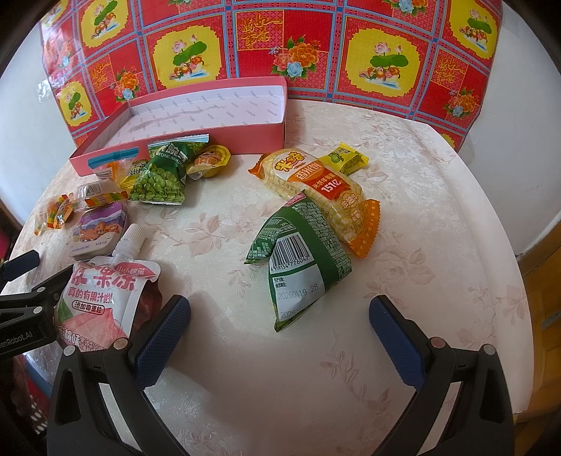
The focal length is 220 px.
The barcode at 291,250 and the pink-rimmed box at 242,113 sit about 224mm from each other.
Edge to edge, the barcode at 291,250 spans 17mm.
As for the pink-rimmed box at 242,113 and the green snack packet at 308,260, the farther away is the pink-rimmed box.
